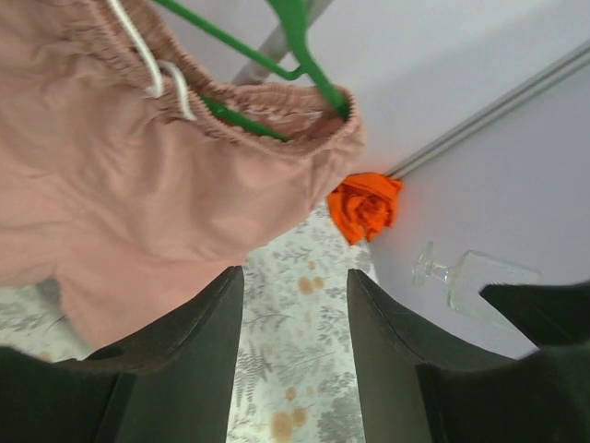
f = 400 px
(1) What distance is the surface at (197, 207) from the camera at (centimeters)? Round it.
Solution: about 45 centimeters
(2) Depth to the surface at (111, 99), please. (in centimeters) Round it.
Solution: about 30 centimeters
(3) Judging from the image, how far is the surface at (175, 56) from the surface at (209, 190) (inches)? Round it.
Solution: about 6 inches
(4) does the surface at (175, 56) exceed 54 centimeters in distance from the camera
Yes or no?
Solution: no
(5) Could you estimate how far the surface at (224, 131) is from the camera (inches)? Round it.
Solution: about 13 inches
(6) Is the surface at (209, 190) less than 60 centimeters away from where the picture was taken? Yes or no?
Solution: yes
